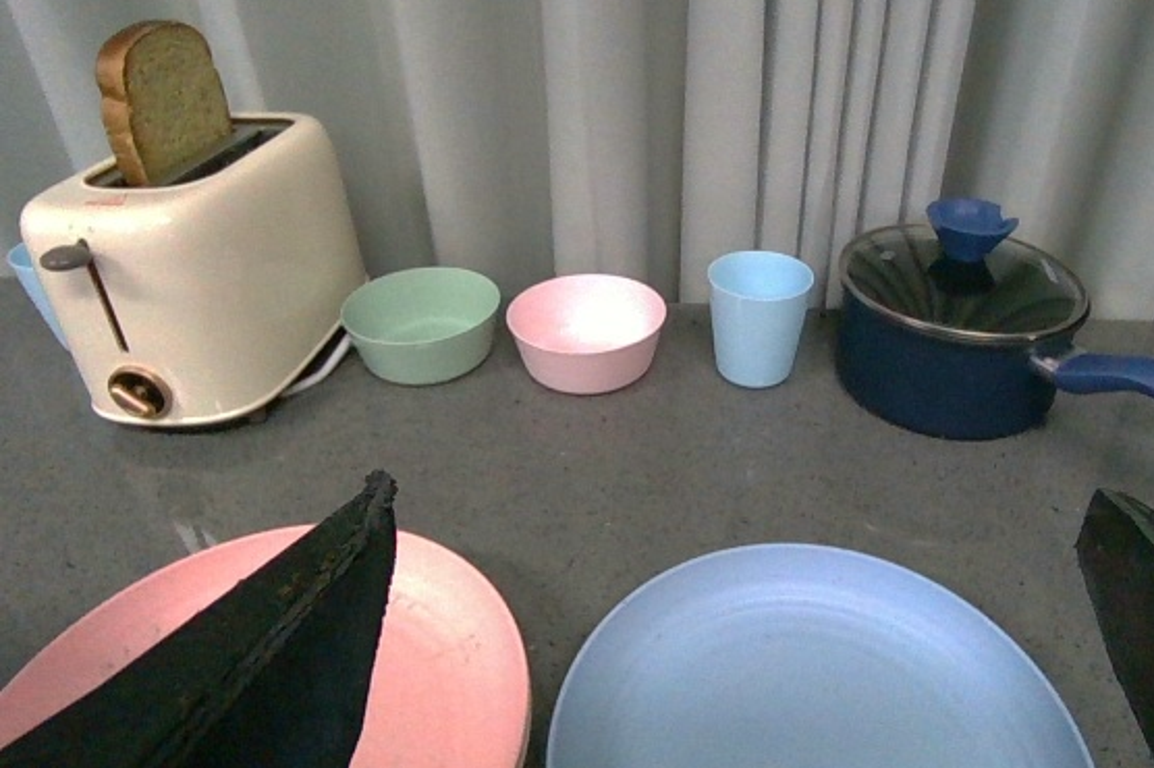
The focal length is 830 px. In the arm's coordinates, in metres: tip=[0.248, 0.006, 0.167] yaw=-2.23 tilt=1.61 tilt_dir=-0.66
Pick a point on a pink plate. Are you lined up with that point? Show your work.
Pink plate: at (445, 733)
Where the gripper would land, going straight down: below the picture
Offset right in the picture ~ -0.114 m
Offset up in the picture ~ 0.160 m
Picture right, in the arm's axes = (cos(yaw), sin(yaw)) = (cos(-2.23), sin(-2.23)) = (-0.612, -0.790)
Picture up, in the arm's axes = (-sin(yaw), cos(yaw)) = (0.790, -0.612)
Move = offset right * picture right + offset up * picture up = -0.114 * (-0.612, -0.790) + 0.160 * (0.790, -0.612) = (0.196, -0.008) m
New position = tip + move = (0.248, 0.006) + (0.196, -0.008) = (0.444, -0.002) m
Length of the move = sqrt(0.196**2 + (-0.008)**2) = 0.196 m
Lined up (within 0.02 m)? 0.196 >= 0.02, so no
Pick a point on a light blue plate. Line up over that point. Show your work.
Light blue plate: at (768, 679)
Where the gripper would land, going straight down: below the picture
Offset right in the picture ~ 0.034 m
Offset up in the picture ~ 0.192 m
Picture right, in the arm's axes = (cos(yaw), sin(yaw)) = (cos(-2.23), sin(-2.23)) = (-0.612, -0.790)
Picture up, in the arm's axes = (-sin(yaw), cos(yaw)) = (0.790, -0.612)
Move = offset right * picture right + offset up * picture up = 0.034 * (-0.612, -0.790) + 0.192 * (0.790, -0.612) = (0.131, -0.144) m
New position = tip + move = (0.248, 0.006) + (0.131, -0.144) = (0.379, -0.138) m
Length of the move = sqrt(0.131**2 + (-0.144)**2) = 0.195 m
Lined up already (within 0.02 m)? 0.195 >= 0.02, so no
